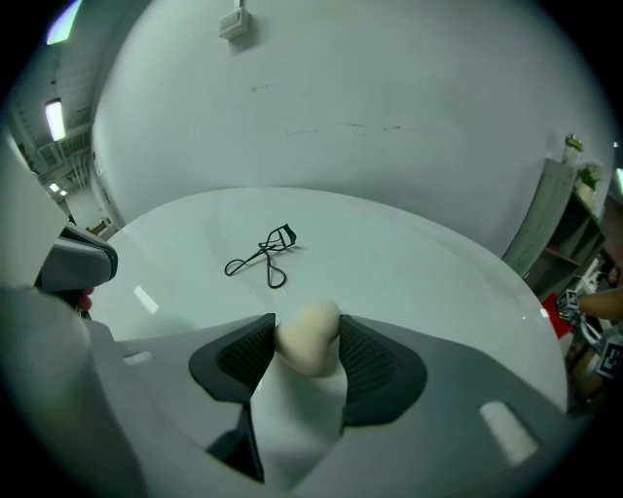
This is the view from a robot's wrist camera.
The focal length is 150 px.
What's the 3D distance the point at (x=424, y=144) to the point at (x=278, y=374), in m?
0.499
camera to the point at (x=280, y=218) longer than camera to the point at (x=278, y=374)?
Yes.
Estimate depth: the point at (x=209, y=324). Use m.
0.115
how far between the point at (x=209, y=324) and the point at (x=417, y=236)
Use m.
0.306
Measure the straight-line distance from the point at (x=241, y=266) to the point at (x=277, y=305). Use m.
0.077
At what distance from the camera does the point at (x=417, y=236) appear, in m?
0.214
